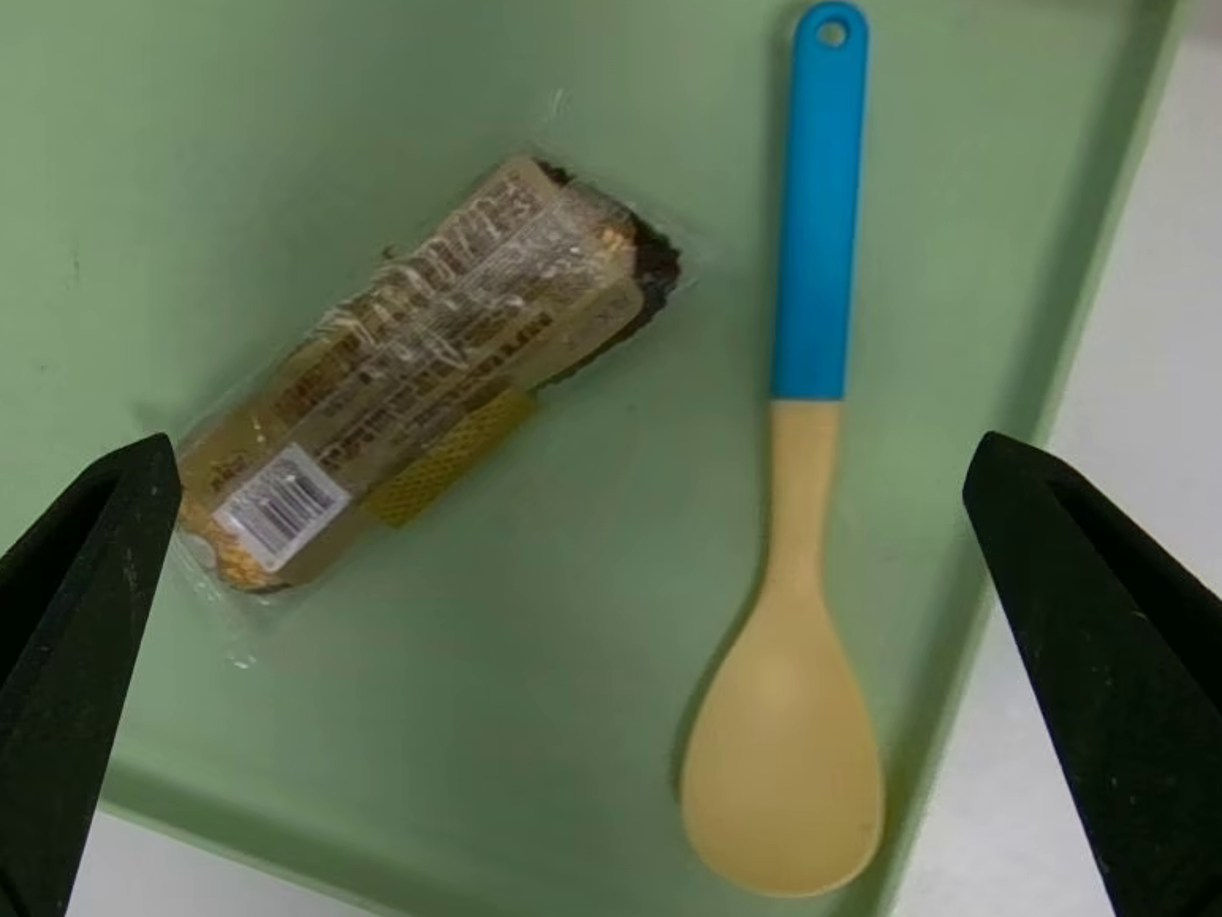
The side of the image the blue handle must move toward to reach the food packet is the left.
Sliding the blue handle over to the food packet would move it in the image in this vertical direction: down.
